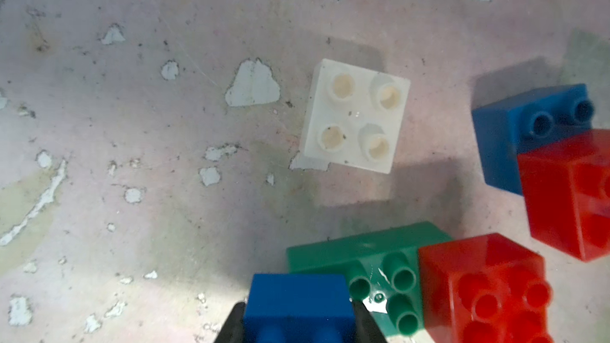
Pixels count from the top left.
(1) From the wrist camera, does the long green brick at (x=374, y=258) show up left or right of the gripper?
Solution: Right
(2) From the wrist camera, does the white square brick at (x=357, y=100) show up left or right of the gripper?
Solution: Right
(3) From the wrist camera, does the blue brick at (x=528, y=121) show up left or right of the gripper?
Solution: Right
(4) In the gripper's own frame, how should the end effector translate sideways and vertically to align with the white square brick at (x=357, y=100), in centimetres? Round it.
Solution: 2 centimetres to the right / 6 centimetres up
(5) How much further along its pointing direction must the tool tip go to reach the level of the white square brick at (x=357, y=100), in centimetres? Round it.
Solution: 3 centimetres
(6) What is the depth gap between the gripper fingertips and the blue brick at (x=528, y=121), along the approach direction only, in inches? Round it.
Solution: 1 inch
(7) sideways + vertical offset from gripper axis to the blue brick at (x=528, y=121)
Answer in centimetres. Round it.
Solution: 8 centimetres to the right / 5 centimetres up
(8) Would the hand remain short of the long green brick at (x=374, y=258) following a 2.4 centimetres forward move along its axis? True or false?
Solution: False
